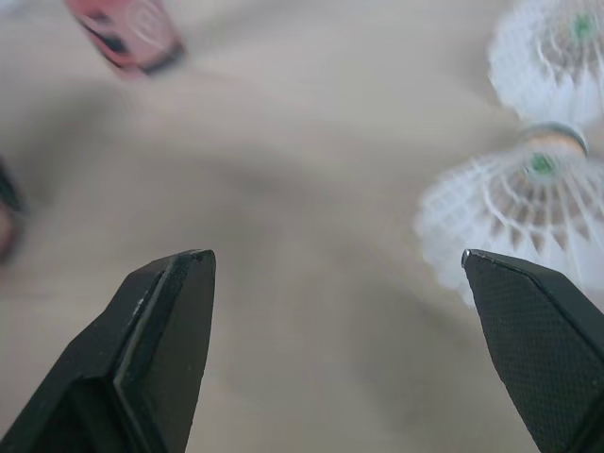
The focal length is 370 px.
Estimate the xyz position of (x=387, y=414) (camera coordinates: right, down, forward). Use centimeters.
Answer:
(2.1, 4.6, 9.1)

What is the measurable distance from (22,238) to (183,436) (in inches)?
7.13

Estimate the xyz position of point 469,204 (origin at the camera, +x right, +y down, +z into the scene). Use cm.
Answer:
(6.6, -1.0, 14.4)

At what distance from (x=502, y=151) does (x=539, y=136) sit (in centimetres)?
1.6

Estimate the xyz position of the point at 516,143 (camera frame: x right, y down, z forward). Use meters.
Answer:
(0.093, -0.037, 0.157)

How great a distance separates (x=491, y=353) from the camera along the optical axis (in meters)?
0.084

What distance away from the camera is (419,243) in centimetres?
13.8

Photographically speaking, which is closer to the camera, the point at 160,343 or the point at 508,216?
the point at 160,343

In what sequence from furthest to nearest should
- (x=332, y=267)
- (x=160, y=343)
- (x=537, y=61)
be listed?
(x=537, y=61) > (x=332, y=267) > (x=160, y=343)

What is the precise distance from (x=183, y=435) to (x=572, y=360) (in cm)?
7.0

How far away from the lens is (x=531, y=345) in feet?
0.233

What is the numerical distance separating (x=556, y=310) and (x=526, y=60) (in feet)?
0.564

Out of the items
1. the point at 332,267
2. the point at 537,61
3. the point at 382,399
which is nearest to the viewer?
the point at 382,399

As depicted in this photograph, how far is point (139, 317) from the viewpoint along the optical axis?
62 millimetres

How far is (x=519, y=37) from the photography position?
0.648 ft

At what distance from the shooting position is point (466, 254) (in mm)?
100

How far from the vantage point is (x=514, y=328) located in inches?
3.01

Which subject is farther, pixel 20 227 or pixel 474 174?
pixel 20 227

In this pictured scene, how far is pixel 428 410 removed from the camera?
0.281 feet

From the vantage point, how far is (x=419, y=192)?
152 mm

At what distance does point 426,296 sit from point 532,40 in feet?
0.543

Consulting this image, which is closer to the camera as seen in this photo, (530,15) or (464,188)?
(464,188)

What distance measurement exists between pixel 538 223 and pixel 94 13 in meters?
0.300
